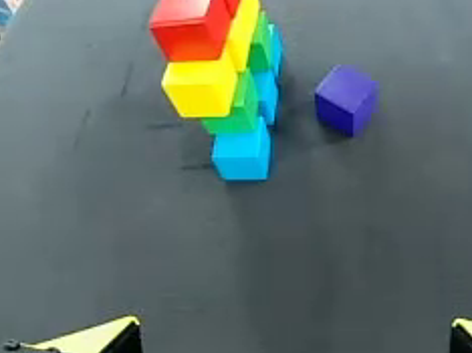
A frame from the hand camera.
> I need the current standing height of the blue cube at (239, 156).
around 31mm
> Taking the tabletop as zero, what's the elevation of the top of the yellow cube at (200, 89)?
around 91mm
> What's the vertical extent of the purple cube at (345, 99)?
around 30mm
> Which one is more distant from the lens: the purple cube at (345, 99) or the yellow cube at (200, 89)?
the purple cube
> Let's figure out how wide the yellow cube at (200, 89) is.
around 38mm
